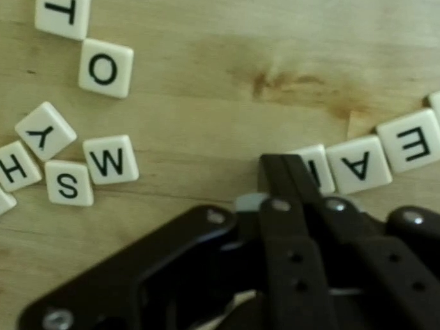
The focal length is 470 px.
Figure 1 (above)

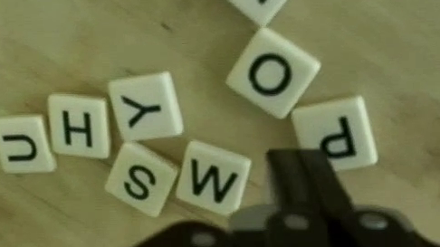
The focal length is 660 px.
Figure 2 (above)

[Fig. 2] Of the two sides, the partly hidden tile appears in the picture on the right.
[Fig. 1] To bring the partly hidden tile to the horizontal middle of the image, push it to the left.
